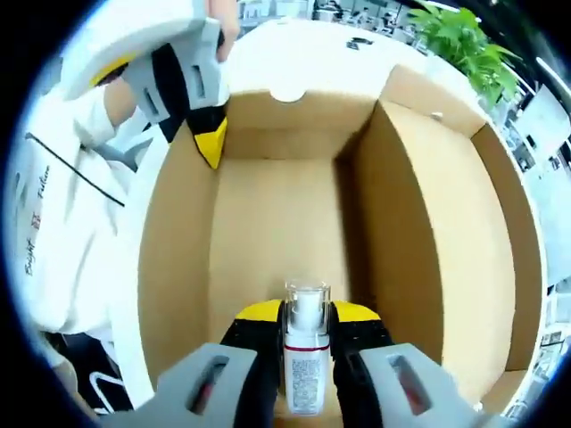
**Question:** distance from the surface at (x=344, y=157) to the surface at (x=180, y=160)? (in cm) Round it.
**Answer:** 16 cm.

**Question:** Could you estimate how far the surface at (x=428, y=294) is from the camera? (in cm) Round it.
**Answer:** 9 cm.

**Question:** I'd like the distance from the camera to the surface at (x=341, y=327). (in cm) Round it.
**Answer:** 8 cm.

